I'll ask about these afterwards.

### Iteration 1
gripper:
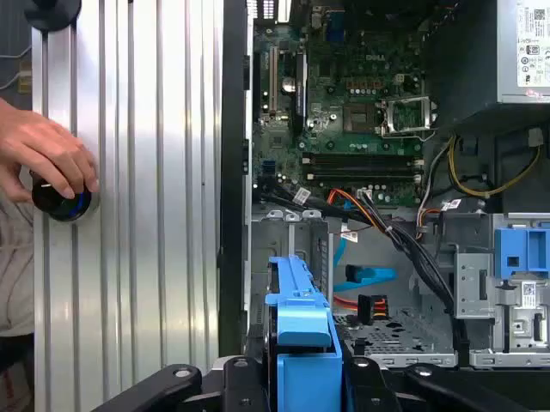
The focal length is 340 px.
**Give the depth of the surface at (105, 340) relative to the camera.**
About 0.474 metres.

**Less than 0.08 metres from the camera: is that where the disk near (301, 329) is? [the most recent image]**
No.


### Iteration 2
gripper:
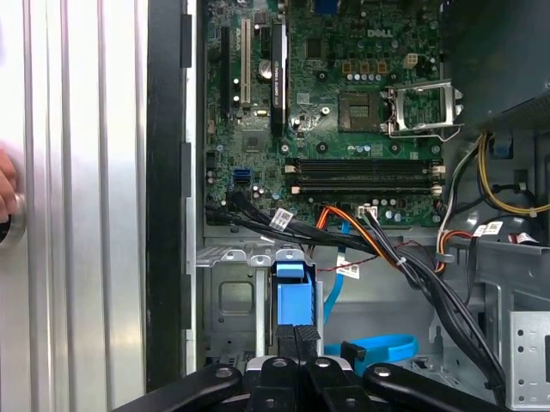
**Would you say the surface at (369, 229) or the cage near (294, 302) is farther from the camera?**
The surface at (369, 229).

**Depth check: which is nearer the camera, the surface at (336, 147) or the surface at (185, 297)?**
The surface at (185, 297).

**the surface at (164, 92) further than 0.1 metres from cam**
Yes.

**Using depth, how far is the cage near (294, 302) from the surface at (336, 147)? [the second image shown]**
About 0.197 metres.

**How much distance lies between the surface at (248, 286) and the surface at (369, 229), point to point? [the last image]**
About 0.139 metres.


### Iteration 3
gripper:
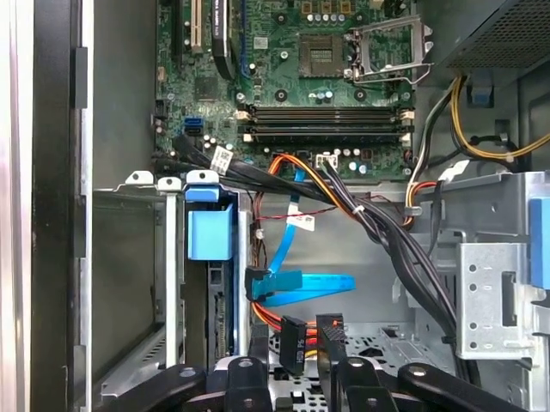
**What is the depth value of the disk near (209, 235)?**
About 0.183 metres.

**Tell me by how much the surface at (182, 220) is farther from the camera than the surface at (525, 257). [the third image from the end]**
About 0.168 metres.

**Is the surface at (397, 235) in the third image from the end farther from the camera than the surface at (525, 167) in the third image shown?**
Yes.

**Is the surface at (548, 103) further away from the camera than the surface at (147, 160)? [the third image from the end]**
No.

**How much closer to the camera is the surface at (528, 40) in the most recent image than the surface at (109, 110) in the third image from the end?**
0.224 metres.

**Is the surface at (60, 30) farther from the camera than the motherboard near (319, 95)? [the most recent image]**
No.

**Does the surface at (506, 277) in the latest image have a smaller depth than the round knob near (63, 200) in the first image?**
Yes.

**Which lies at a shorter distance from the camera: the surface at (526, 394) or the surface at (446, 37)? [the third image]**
The surface at (526, 394).

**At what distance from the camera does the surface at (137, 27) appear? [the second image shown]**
About 0.373 metres.

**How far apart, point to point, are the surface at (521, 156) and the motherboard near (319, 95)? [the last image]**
About 0.185 metres.

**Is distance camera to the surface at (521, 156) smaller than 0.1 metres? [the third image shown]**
No.

